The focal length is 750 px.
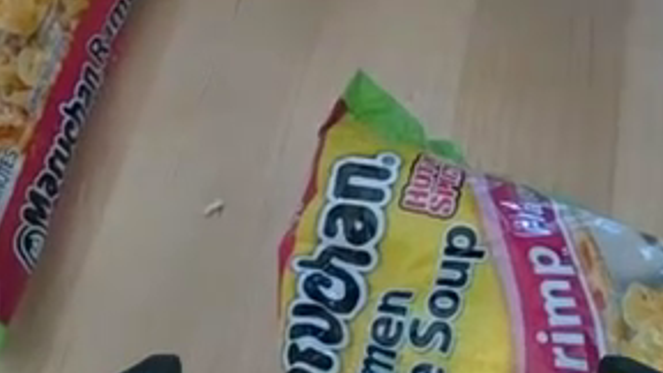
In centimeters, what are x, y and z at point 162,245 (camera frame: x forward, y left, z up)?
(21.7, 5.0, -1.7)

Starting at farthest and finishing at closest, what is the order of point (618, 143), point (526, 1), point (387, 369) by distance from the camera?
point (526, 1) > point (618, 143) > point (387, 369)

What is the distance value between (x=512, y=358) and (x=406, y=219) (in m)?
0.036

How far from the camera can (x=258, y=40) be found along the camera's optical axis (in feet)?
0.806

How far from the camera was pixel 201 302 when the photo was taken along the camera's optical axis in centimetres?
20.8

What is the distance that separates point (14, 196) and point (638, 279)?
154 millimetres

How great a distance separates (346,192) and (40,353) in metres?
0.104

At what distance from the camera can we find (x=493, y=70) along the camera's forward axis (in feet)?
0.762

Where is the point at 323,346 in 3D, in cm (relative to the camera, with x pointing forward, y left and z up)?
(14.3, 0.2, -3.1)

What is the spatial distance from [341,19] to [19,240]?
12.1 cm

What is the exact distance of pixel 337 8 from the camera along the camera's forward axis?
249 millimetres

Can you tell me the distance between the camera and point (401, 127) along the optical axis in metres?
0.183

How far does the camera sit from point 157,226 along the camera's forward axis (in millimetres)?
219

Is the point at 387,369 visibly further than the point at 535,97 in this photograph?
No

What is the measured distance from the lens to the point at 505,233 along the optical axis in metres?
0.162

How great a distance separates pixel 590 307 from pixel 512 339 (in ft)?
0.064

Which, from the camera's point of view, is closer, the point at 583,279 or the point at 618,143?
the point at 583,279

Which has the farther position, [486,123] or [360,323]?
[486,123]

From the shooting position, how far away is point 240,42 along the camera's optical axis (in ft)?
0.808

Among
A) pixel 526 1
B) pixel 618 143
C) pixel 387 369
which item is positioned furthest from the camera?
pixel 526 1

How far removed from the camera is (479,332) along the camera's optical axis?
0.486ft

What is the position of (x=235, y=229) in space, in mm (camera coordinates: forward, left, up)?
(218, 28, -13)
